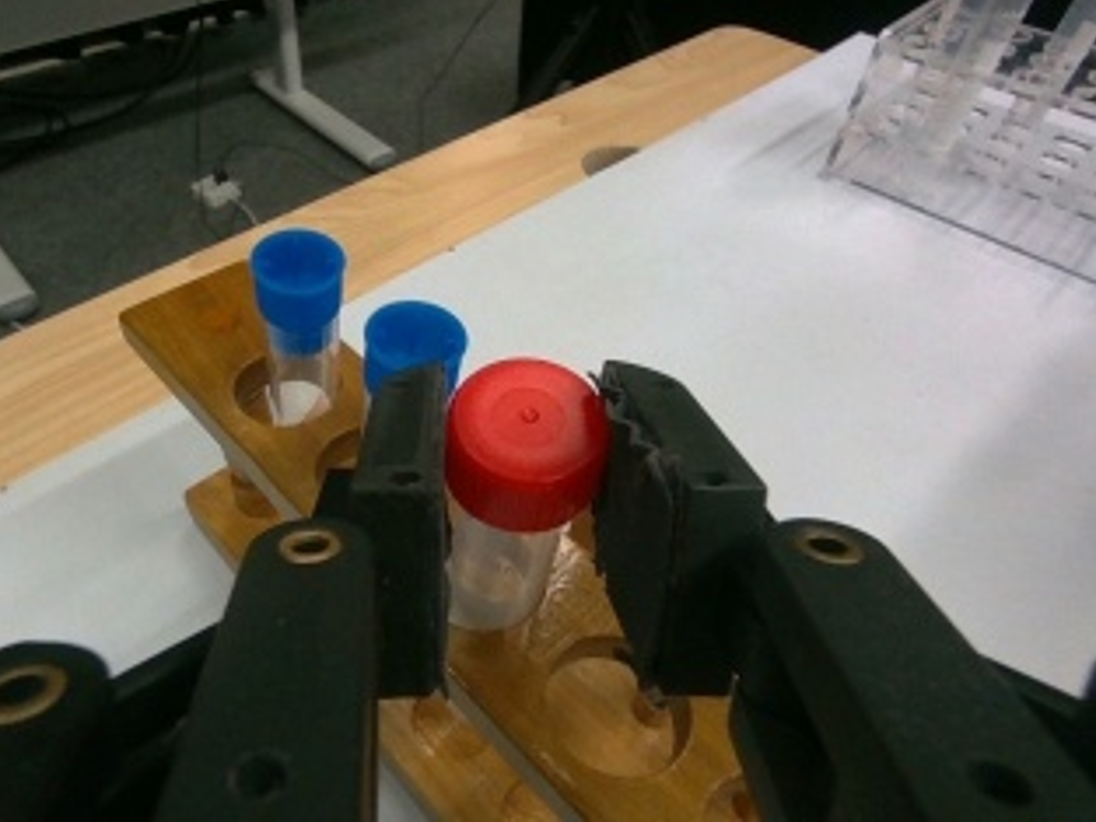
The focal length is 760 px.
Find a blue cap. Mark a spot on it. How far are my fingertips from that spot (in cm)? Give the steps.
Where the fingertips would meet: at (516, 454), depth ≈ 11.4 cm
Blue cap: at (411, 330), depth ≈ 10.8 cm
Forward = object depth − fingertip depth = 10.8 − 11.4 = -0.6 cm
Right of the fingertips ≈ -1.5 cm
Down from the fingertips ≈ -1.8 cm
Total distance = √(forward² + right² + down²) = √((-0.6)² + (-1.5)² + (-1.8)²) = 2.4 cm
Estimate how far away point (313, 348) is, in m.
0.142
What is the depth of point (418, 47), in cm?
200.2
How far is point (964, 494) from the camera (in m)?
0.257
